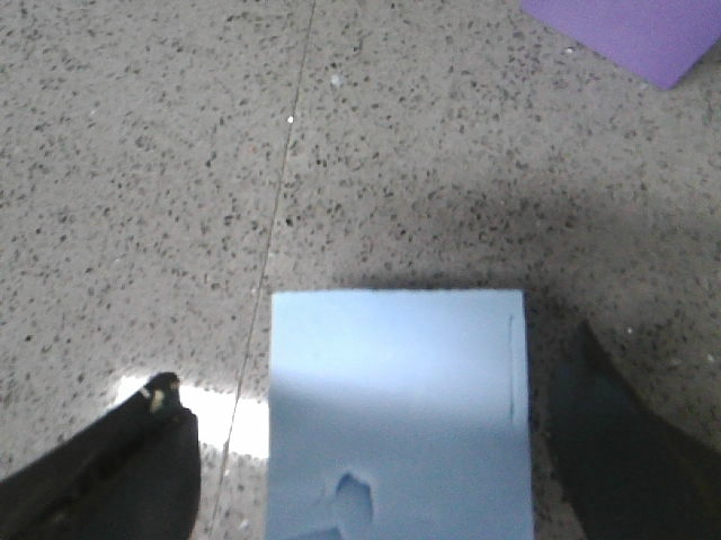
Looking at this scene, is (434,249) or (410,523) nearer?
(410,523)

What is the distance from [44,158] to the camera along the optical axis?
0.214 m

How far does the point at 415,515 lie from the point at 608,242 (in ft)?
0.374

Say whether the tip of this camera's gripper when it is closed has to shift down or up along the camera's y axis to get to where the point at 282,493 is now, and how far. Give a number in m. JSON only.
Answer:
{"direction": "down", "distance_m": 0.022}

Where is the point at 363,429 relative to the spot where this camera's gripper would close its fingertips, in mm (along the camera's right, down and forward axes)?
(-2, 8, 12)

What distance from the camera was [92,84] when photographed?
0.217 metres

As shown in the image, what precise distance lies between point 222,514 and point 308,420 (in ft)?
0.263

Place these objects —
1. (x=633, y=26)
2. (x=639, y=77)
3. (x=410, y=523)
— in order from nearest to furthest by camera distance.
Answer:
(x=410, y=523), (x=633, y=26), (x=639, y=77)

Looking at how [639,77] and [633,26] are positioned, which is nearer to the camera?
[633,26]

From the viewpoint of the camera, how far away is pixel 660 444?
80 millimetres

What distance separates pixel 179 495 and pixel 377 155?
13.0cm

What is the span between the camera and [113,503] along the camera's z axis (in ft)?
0.278

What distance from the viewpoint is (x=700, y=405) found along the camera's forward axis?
176mm

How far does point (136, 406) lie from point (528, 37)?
179mm

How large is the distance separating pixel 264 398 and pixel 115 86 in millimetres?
133

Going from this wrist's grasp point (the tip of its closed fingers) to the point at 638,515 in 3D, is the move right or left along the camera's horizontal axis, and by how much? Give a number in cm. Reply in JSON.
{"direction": "right", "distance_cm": 3.9}

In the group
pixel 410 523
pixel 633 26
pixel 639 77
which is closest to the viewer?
pixel 410 523

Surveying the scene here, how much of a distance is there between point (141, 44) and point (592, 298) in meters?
0.191

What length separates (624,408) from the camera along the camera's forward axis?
91 millimetres

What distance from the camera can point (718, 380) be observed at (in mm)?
177

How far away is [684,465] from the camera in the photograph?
75mm

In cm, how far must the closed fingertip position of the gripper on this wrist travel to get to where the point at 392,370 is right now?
1.6

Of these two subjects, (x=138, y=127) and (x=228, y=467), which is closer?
(x=228, y=467)

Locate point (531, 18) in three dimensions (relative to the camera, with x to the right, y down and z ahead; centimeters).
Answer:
(6.3, -8.7, 20.3)

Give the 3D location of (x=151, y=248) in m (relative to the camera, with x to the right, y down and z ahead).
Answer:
(-0.075, -0.003, 0.204)

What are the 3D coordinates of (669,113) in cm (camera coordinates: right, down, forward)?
(10.7, -5.0, 19.2)

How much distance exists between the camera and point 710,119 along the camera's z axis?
19.0 cm
